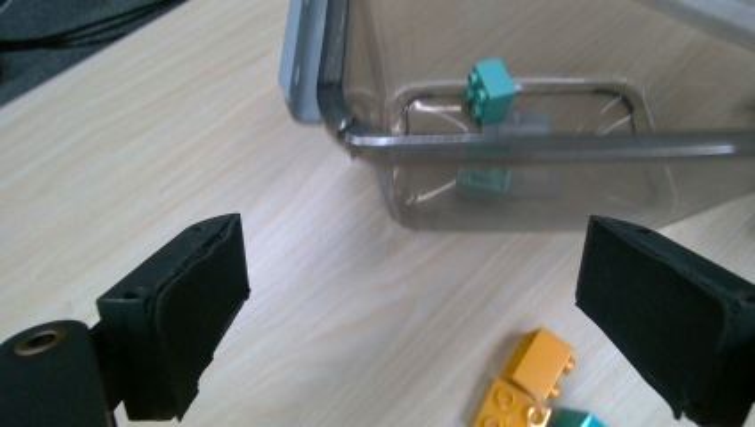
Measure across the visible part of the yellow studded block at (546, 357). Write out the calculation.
True span ≈ 3.1 cm
Opposite edges: (526, 389), (558, 338)
Span in the image = √((558 − 526)² + (389 − 338)²) = 60 px
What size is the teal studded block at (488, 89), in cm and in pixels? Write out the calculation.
True span ≈ 4.6 cm
Opposite edges: (478, 62), (502, 122)
Span in the image = √((502 − 478)² + (122 − 62)²) = 65 px
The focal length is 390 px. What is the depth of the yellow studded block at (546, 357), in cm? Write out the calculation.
Distance = focal length × true span / span in the image = 390 × 3.1 / 60 = 20.1 cm
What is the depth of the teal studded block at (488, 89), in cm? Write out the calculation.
Distance = focal length × true span / span in the image = 390 × 4.6 / 65 = 27.6 cm
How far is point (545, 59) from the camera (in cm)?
31.1
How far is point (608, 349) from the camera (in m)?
0.226
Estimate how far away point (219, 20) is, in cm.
36.5
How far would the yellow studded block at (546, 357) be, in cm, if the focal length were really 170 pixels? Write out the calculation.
Distance = focal length × true span / span in the image = 170 × 3.1 / 60 = 8.8 cm
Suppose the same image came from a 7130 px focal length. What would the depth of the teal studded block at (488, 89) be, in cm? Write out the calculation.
Distance = focal length × true span / span in the image = 7130 × 4.6 / 65 = 504.6 cm
